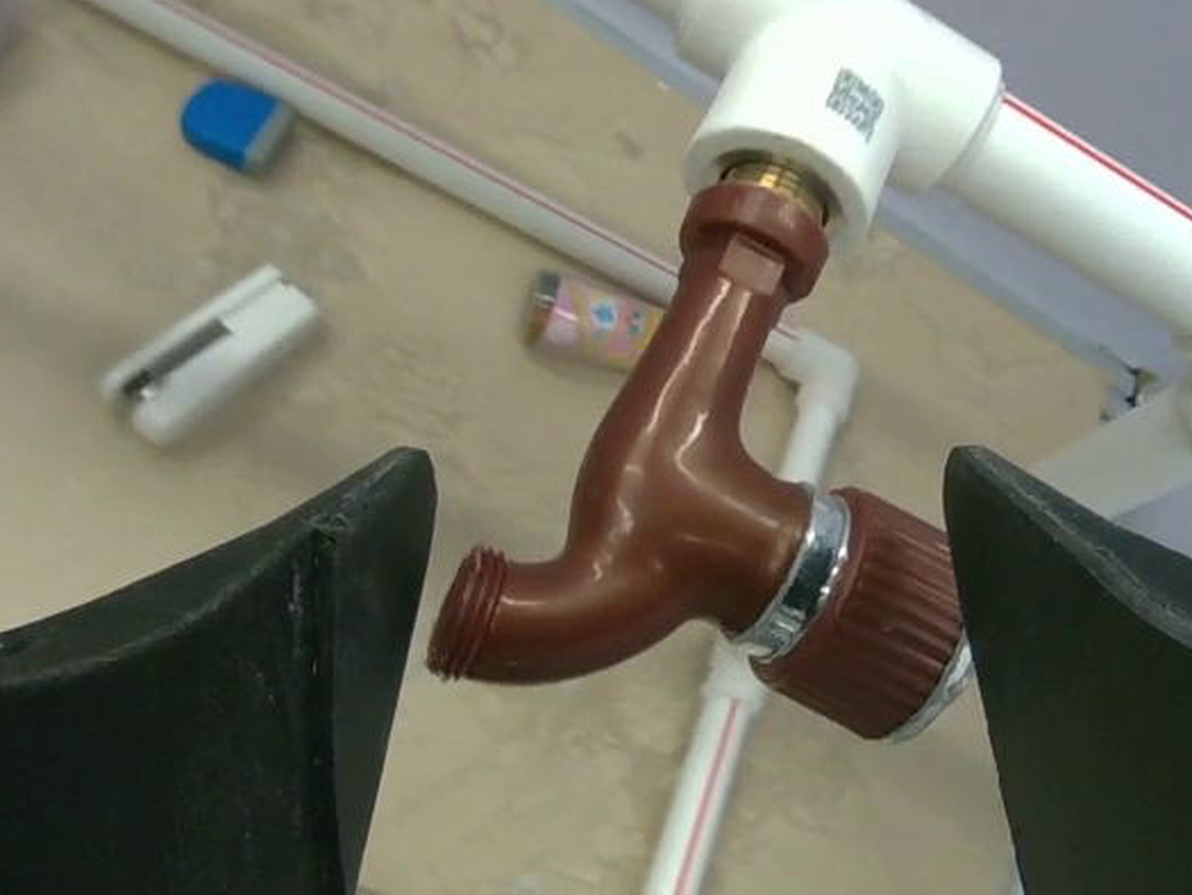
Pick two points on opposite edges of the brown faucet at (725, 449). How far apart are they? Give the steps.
Real size ≈ 8.2 cm
Edges: (702, 618), (765, 162)
Apparent size = √((765 - 702)² + (618 - 162)²) = 460 px
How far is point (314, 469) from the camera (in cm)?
50.3
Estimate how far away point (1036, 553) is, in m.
0.11
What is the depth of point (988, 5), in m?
0.61
